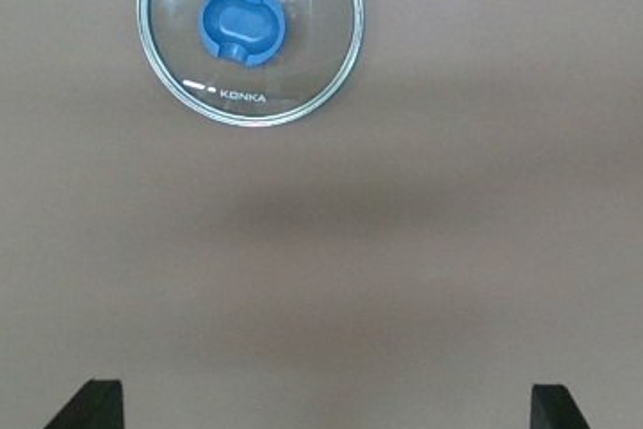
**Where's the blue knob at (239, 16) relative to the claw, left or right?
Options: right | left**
left

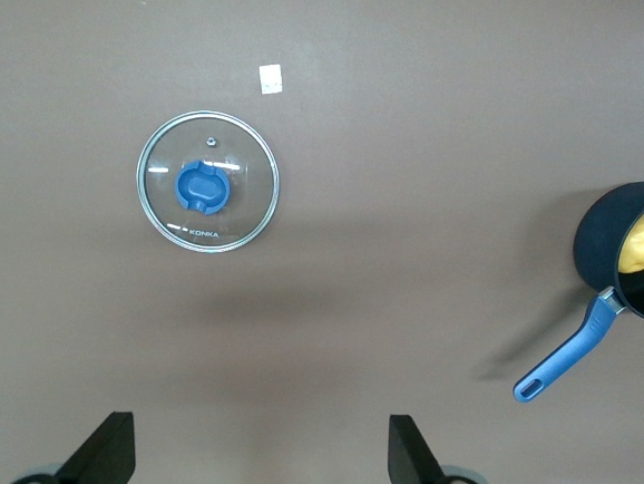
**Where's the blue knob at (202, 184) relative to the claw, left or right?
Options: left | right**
left

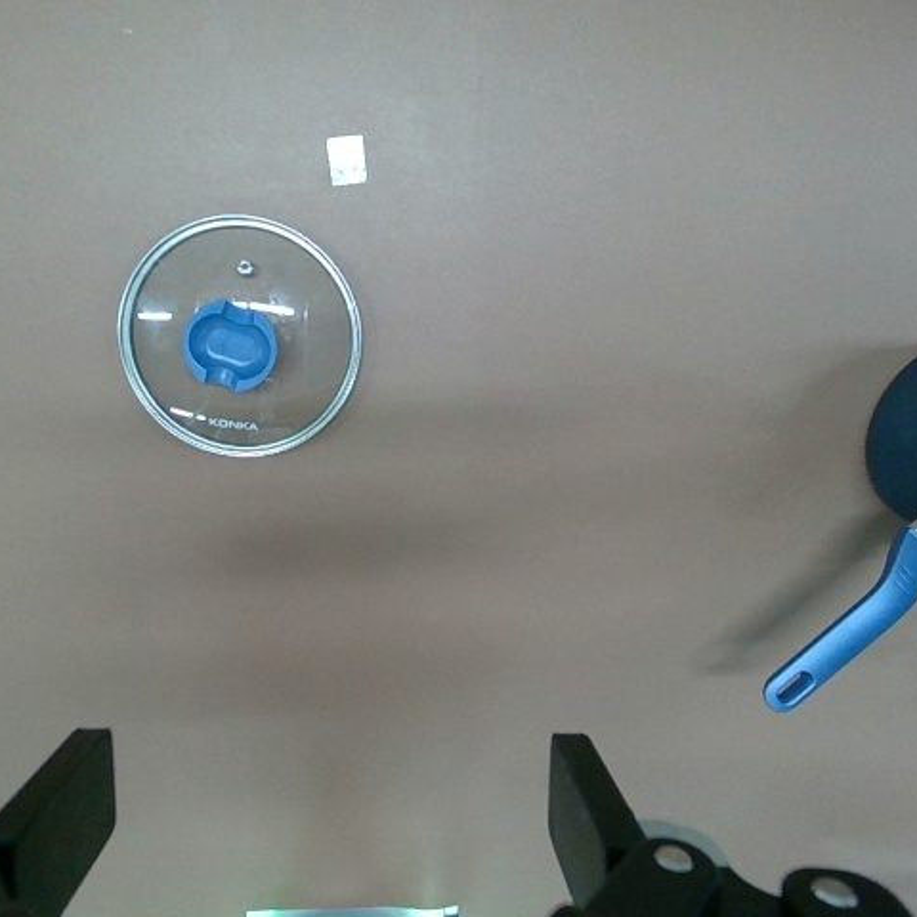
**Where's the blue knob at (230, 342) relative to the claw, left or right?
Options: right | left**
left

